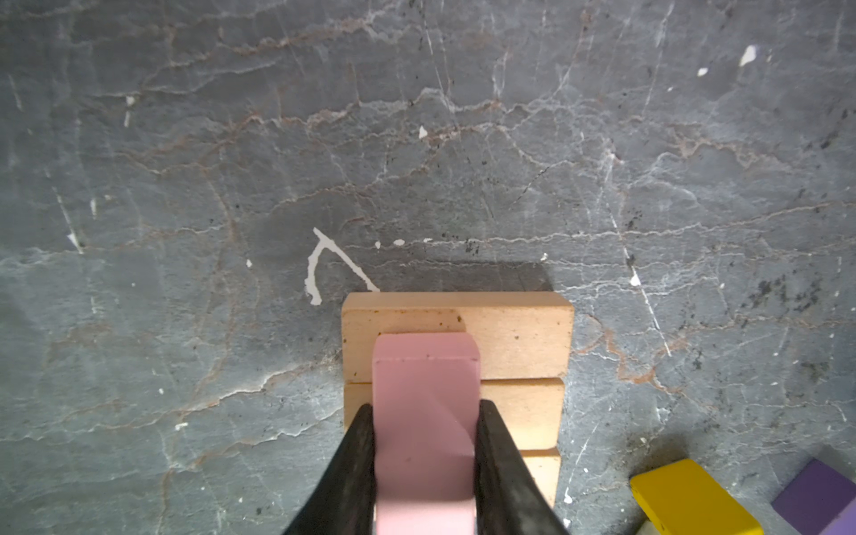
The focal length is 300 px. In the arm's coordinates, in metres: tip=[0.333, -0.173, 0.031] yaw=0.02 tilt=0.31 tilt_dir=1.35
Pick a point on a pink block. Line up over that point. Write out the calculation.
Pink block: pixel (425, 370)
Spot straight below the gripper: (424, 426)
Error right in the picture ~ -0.001 m
Error up in the picture ~ 0.024 m
Picture right, in the arm's axes = (cos(yaw), sin(yaw)) = (cos(0.02), sin(0.02)) = (1.000, 0.020)
Picture up, in the arm's axes = (-sin(yaw), cos(yaw)) = (-0.020, 1.000)
Move = error right * picture right + error up * picture up = -0.001 * (1.000, 0.020) + 0.024 * (-0.020, 1.000) = (-0.001, 0.024) m
Target = tip + move = (0.333, -0.173) + (-0.001, 0.024) = (0.332, -0.149) m
Length of the move = sqrt((-0.001)**2 + 0.024**2) = 0.024 m
Lined up before the move (within 0.02 m)? 0.024 >= 0.02, so no
